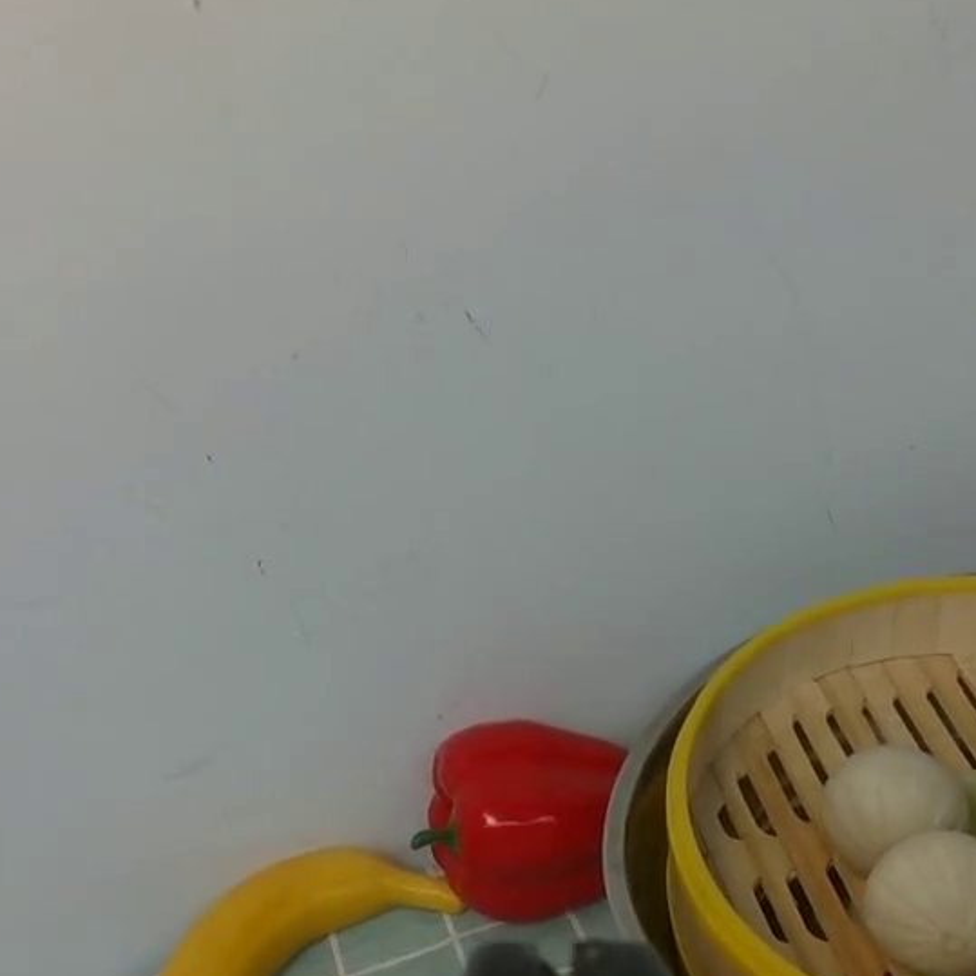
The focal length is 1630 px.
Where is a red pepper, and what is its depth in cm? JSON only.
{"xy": [526, 777], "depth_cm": 62.2}
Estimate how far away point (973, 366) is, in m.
0.663
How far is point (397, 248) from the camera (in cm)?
55.1
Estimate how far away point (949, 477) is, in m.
0.690
